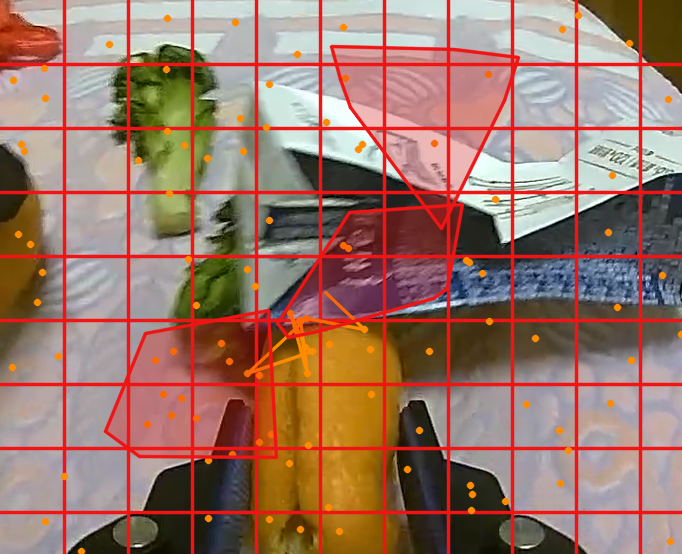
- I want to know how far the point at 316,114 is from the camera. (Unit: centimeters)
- approx. 12.6 centimetres
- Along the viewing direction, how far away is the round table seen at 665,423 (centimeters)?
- approx. 13.7 centimetres
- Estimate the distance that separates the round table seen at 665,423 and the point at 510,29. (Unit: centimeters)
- approx. 18.8 centimetres
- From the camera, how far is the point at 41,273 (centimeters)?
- approx. 17.7 centimetres
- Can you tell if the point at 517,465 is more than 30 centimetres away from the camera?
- no
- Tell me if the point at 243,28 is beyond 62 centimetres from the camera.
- no
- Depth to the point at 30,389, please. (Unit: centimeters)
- approx. 15.1 centimetres
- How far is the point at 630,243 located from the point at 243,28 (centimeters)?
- approx. 21.2 centimetres
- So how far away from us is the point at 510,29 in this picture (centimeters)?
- approx. 24.7 centimetres
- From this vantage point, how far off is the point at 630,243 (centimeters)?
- approx. 12.3 centimetres
